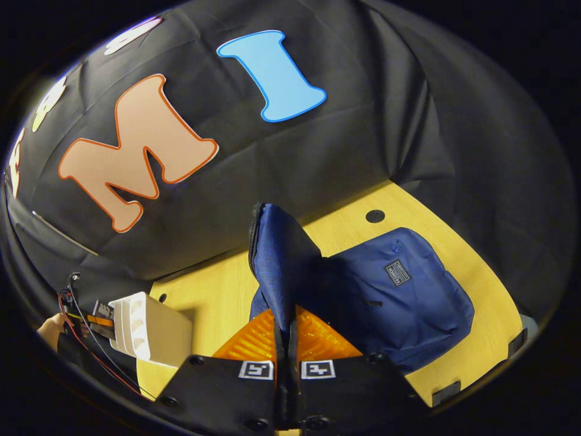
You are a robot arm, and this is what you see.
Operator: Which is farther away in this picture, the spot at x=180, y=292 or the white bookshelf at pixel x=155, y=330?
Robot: the spot at x=180, y=292
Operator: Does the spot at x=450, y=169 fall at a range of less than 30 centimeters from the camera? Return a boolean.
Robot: false
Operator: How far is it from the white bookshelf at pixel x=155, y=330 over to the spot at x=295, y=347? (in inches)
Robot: 18.6 inches
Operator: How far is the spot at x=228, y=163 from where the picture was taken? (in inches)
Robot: 16.2 inches
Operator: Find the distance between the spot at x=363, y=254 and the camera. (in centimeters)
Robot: 35.2 centimeters
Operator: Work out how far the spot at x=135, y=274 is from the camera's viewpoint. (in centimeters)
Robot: 54.4 centimeters
